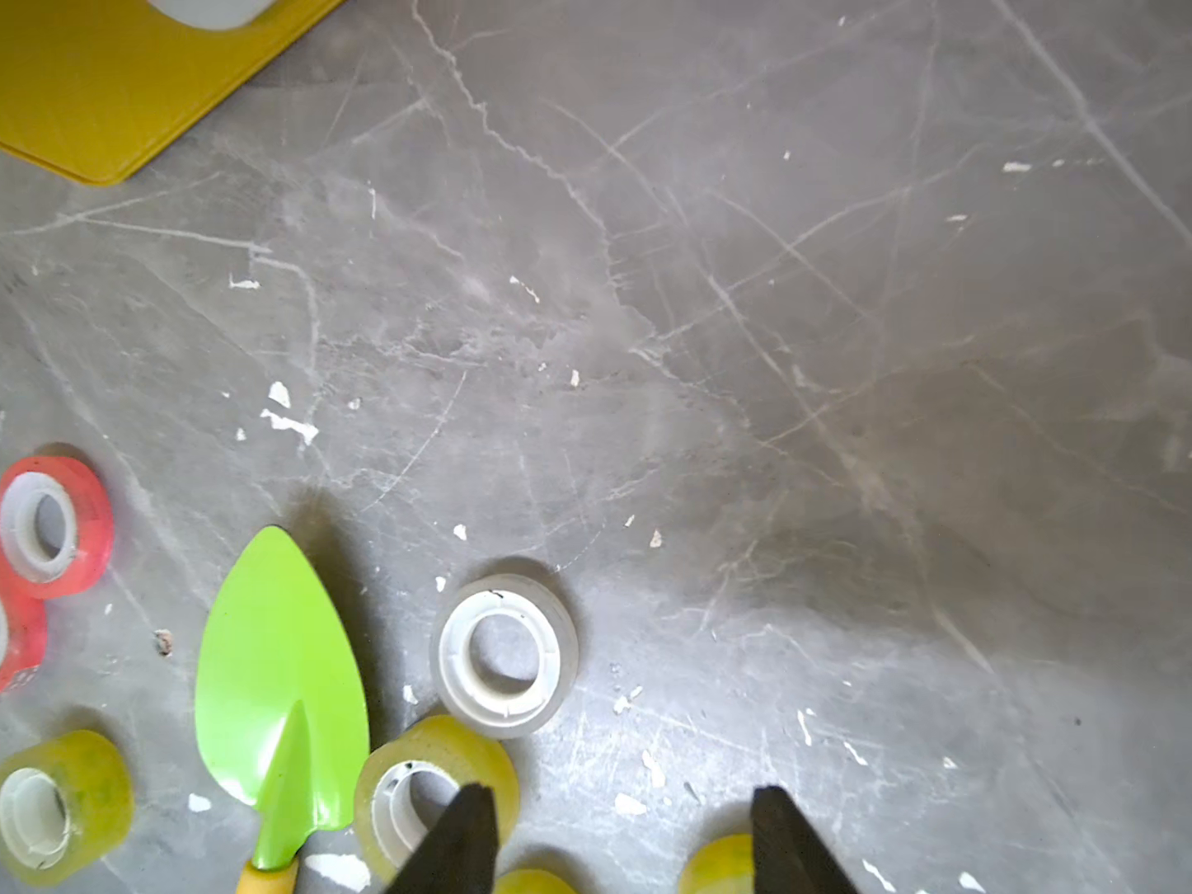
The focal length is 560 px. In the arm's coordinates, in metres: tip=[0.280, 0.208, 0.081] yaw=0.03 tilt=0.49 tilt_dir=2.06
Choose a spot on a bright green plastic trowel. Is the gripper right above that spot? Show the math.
Bright green plastic trowel: at (278, 698)
Going straight down, the gripper lands at: (672, 668)
Gap right in the picture ≈ -0.141 m
Gap up in the picture ≈ -0.020 m
Picture right, in the arm's axes = (cos(yaw), sin(yaw)) = (cos(0.03), sin(0.03)) = (1.000, 0.030)
Picture up, in the arm's axes = (-sin(yaw), cos(yaw)) = (-0.030, 1.000)
Move = gap right · picture right + gap up · picture up = -0.141 · (1.000, 0.030) + (-0.020) · (-0.030, 1.000) = (-0.140, -0.024) m
Goal = tip + move = (0.280, 0.208) + (-0.140, -0.024) = (0.140, 0.184) m
Length of the move = √((-0.140)² + (-0.024)²) = 0.142 m
Lined up (within 0.02 m)? 0.142 ≥ 0.02, so no
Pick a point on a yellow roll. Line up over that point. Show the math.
Yellow roll: at (58, 816)
Going straight down, the gripper lands at: (672, 668)
Gap right in the picture ≈ -0.240 m
Gap up in the picture ≈ -0.071 m
Picture right, in the arm's axes = (cos(yaw), sin(yaw)) = (cos(0.03), sin(0.03)) = (1.000, 0.030)
Picture up, in the arm's axes = (-sin(yaw), cos(yaw)) = (-0.030, 1.000)
Move = gap right · picture right + gap up · picture up = -0.240 · (1.000, 0.030) + (-0.071) · (-0.030, 1.000) = (-0.238, -0.078) m
Goal = tip + move = (0.280, 0.208) + (-0.238, -0.078) = (0.042, 0.130) m
Length of the move = √((-0.238)² + (-0.078)²) = 0.250 m
Lined up before the move (within 0.02 m)? 0.250 ≥ 0.02, so no
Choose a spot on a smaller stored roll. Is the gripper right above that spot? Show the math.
Smaller stored roll: at (53, 496)
Going straight down, the gripper lands at: (672, 668)
Gap right in the picture ≈ -0.248 m
Gap up in the picture ≈ 0.046 m
Picture right, in the arm's axes = (cos(yaw), sin(yaw)) = (cos(0.03), sin(0.03)) = (1.000, 0.030)
Picture up, in the arm's axes = (-sin(yaw), cos(yaw)) = (-0.030, 1.000)
Move = gap right · picture right + gap up · picture up = -0.248 · (1.000, 0.030) + 0.046 · (-0.030, 1.000) = (-0.249, 0.039) m
Goal = tip + move = (0.280, 0.208) + (-0.249, 0.039) = (0.031, 0.247) m
Length of the move = √((-0.249)² + 0.039²) = 0.252 m
Lined up (within 0.02 m)? 0.252 ≥ 0.02, so no
